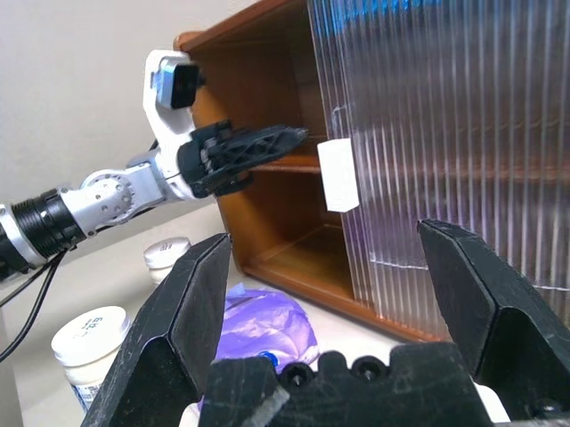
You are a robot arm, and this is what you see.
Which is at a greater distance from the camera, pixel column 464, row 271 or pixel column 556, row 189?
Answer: Pixel column 556, row 189.
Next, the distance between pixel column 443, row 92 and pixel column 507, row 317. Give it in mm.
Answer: About 192 mm.
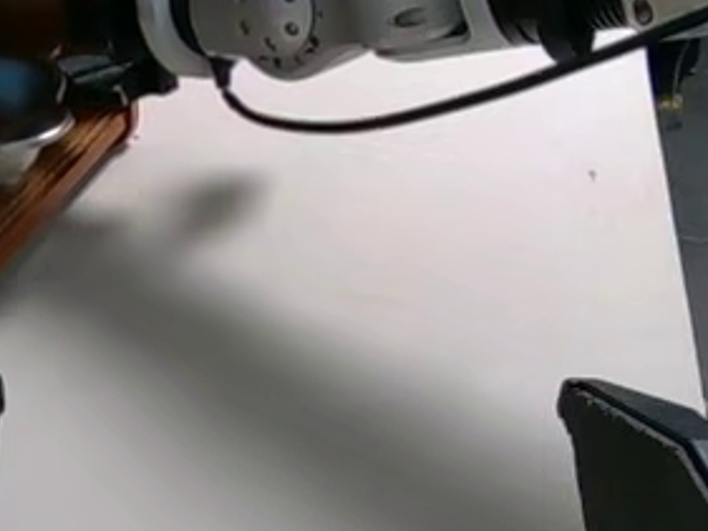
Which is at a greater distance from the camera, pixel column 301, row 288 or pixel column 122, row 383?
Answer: Pixel column 301, row 288.
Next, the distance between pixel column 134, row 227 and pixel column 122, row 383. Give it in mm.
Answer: About 122 mm.
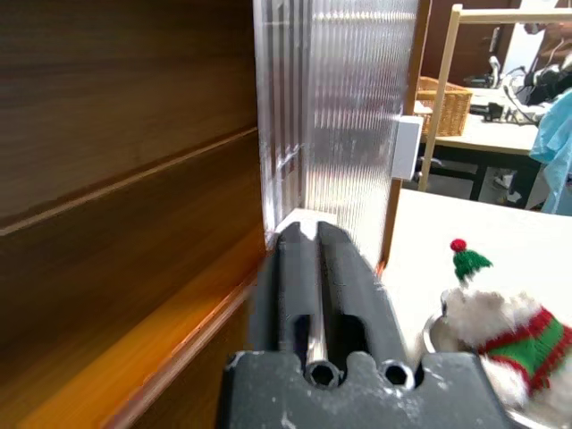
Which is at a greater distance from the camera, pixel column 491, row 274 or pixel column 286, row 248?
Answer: Pixel column 491, row 274.
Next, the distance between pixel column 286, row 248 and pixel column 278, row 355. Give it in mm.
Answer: About 33 mm.
